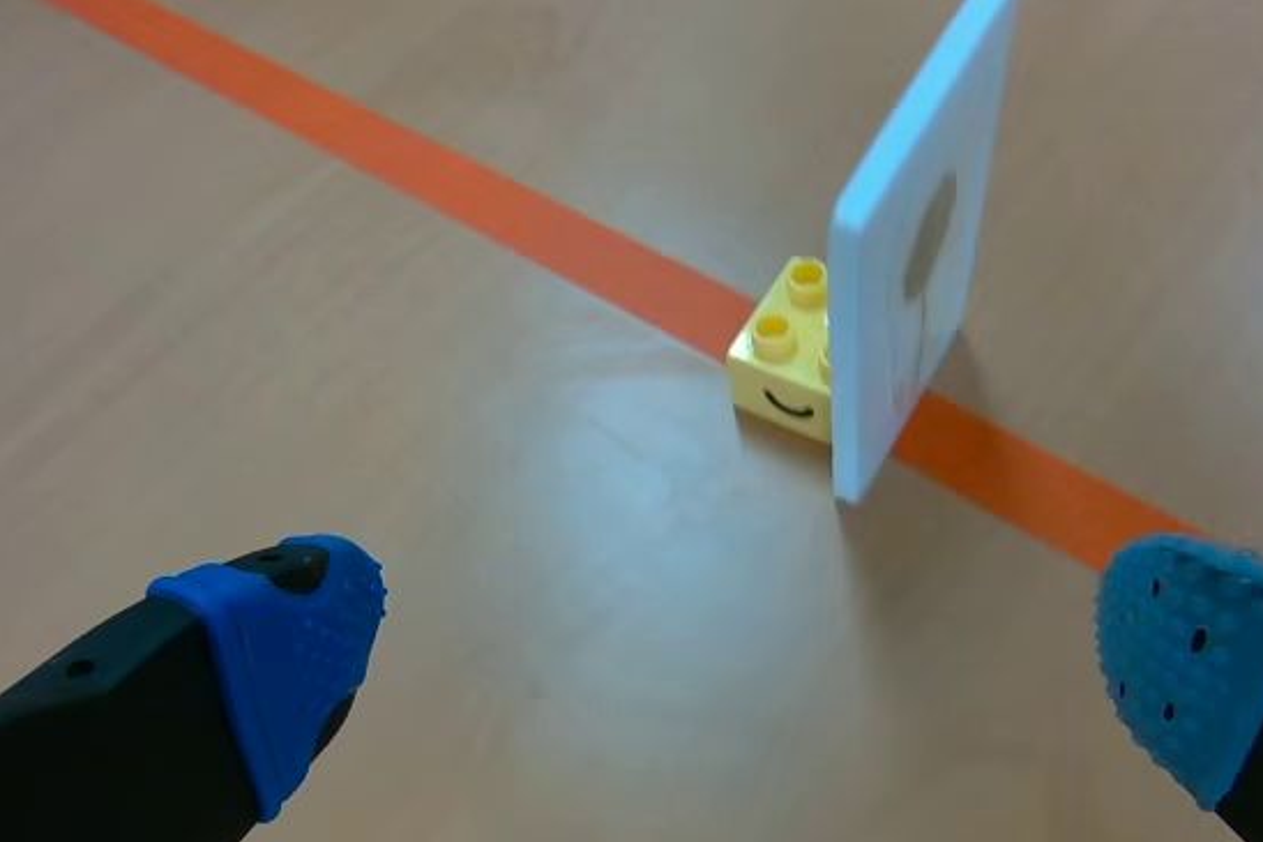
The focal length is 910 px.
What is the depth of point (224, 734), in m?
0.088
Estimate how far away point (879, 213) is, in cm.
13.4
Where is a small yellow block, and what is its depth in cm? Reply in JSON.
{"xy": [782, 351], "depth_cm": 19.4}
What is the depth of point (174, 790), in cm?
8.1
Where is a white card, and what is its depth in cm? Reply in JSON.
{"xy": [909, 208], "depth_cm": 14.6}
